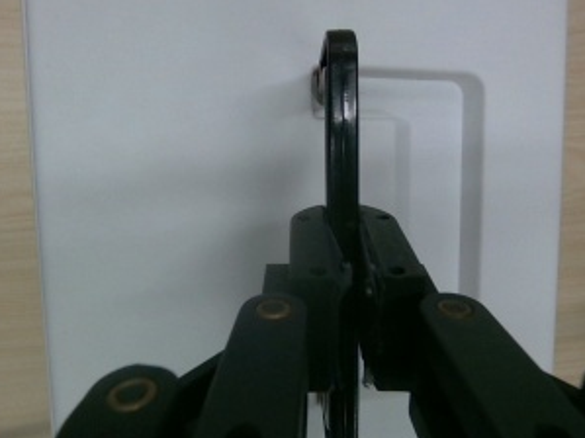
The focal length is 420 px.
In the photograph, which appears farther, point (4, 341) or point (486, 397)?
point (4, 341)

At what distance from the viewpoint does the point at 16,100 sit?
0.230 m

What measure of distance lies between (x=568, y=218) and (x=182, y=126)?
0.304 m

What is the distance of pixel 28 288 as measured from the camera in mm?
248

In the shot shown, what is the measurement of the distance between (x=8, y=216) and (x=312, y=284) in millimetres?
228

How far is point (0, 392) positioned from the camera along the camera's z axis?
25.6 centimetres

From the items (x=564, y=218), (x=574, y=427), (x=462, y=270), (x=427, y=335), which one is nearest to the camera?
(x=574, y=427)

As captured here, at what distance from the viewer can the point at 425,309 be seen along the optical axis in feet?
0.241

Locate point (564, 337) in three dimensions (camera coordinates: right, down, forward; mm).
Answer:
(221, 96, 340)

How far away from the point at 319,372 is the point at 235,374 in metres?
0.025

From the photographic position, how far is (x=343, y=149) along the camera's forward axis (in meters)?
0.093

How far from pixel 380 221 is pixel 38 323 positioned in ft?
0.788

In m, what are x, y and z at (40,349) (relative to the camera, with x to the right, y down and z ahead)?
(-0.153, 0.079, 0.257)

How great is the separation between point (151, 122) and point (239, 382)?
0.131 metres

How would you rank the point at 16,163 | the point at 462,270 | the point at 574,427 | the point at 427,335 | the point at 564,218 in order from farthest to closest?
1. the point at 564,218
2. the point at 16,163
3. the point at 462,270
4. the point at 427,335
5. the point at 574,427

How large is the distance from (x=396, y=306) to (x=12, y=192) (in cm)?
23.7

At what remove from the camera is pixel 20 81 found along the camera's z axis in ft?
0.757

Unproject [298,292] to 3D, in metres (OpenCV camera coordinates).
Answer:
(0.001, 0.014, 0.079)

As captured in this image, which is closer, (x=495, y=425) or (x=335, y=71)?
(x=495, y=425)

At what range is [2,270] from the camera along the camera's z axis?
242mm

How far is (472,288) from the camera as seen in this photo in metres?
0.191

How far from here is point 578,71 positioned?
305 mm

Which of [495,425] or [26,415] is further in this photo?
[26,415]
